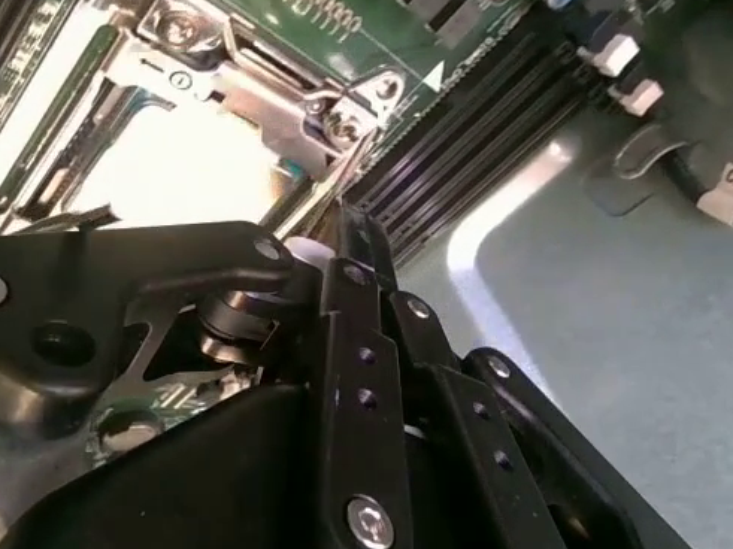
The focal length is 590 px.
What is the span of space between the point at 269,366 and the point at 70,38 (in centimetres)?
7.1

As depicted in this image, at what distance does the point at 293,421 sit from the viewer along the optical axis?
0.081 meters

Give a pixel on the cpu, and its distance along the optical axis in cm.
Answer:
(175,158), 12.5 cm

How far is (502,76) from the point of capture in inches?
5.75

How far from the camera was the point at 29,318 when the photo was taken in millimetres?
68

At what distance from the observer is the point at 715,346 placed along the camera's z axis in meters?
0.146

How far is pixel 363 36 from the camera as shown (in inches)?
4.99

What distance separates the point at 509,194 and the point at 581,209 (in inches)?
0.88

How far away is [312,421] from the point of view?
0.251ft

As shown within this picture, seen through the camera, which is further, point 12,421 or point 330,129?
point 330,129

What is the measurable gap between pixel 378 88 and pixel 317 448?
95 mm

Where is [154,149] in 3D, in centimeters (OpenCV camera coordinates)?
(-4.5, -2.6, 12.1)

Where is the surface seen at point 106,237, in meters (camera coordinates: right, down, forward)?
(-0.040, -0.006, 0.088)

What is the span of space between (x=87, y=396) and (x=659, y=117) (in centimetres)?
15.8

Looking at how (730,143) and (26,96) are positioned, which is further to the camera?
(730,143)

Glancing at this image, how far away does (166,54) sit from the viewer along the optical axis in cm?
10.7

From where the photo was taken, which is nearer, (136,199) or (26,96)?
(26,96)

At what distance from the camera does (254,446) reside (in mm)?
74
